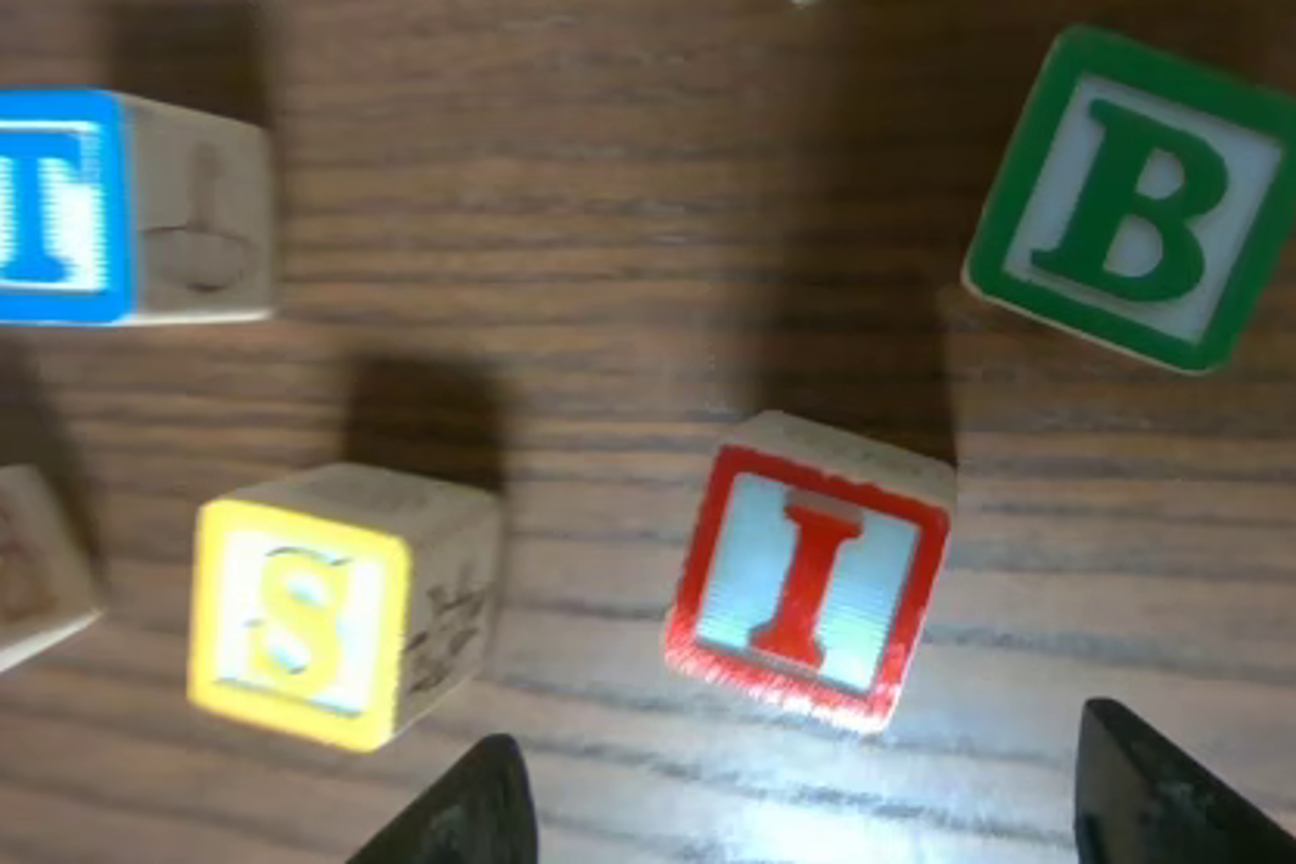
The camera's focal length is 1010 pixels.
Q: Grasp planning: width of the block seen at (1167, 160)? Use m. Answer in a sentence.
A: The real width of the block seen at (1167, 160) is roughly 0.030 m.
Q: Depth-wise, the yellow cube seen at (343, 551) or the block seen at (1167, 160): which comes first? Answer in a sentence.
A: Between the yellow cube seen at (343, 551) and the block seen at (1167, 160), the lens is nearest to the block.
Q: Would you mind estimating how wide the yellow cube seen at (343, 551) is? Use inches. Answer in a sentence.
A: Width-wise, the yellow cube seen at (343, 551) comes in at 1.6 in.
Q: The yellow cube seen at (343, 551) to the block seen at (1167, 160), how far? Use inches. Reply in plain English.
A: Straight-line distance, the yellow cube seen at (343, 551) to the block seen at (1167, 160): 4.3 in.
